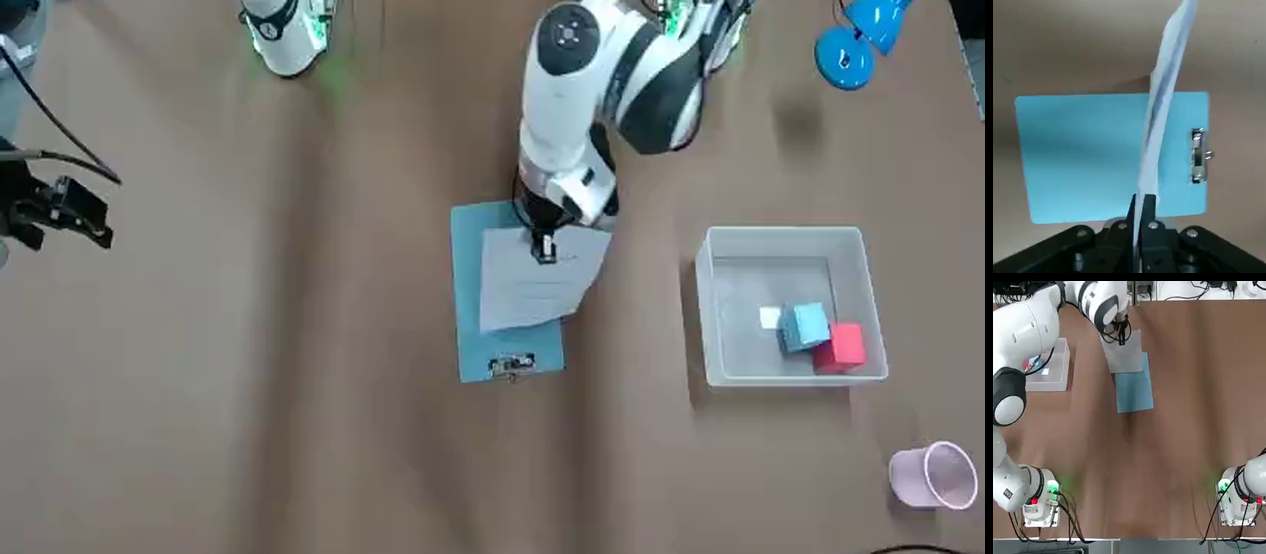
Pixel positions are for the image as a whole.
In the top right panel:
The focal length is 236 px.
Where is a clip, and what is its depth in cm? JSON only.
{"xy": [1197, 155], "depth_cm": 40.8}
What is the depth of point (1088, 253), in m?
0.081
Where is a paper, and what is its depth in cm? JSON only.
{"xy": [1162, 103], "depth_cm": 11.1}
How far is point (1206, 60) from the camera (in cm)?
37.9
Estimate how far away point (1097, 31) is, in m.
0.355
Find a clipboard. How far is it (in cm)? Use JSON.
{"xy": [1085, 151], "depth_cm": 38.9}
